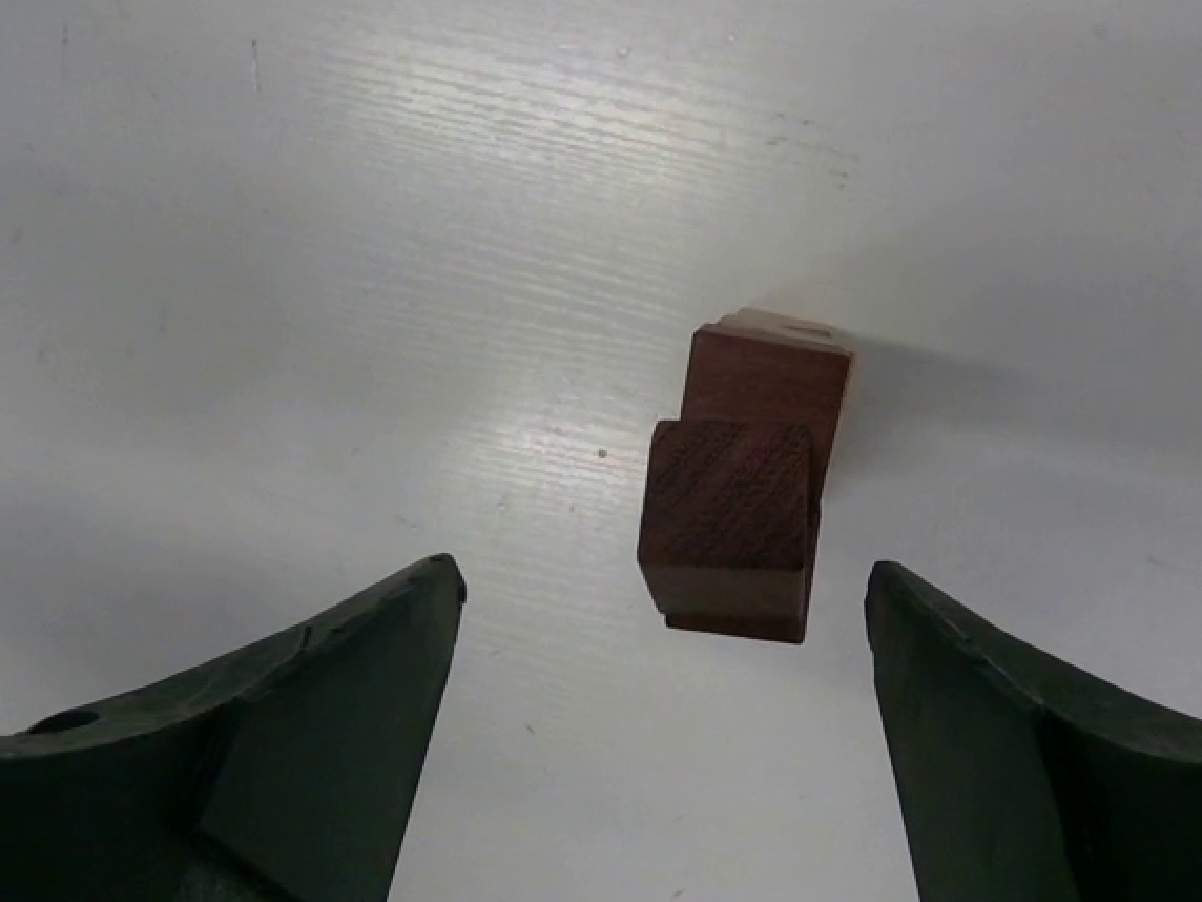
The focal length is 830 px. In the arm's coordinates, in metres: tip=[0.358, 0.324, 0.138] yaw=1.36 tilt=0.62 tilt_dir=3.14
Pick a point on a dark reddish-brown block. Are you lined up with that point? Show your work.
Dark reddish-brown block: at (726, 524)
Spot straight below the gripper: (659, 580)
Error right in the picture ≈ 0.011 m
Error up in the picture ≈ 0.010 m
Picture right, in the arm's axes = (cos(yaw), sin(yaw)) = (cos(1.36), sin(1.36)) = (0.209, 0.978)
Picture up, in the arm's axes = (-sin(yaw), cos(yaw)) = (-0.978, 0.209)
Move = error right × picture right + error up × picture up = 0.011 × (0.209, 0.978) + 0.010 × (-0.978, 0.209) = (-0.007, 0.013) m
Goal = tip + move = (0.358, 0.324) + (-0.007, 0.013) = (0.351, 0.337) m
Distance to move = √((-0.007)² + 0.013²) = 0.015 m
Lined up (within 0.02 m)? 0.015 < 0.02, so yes
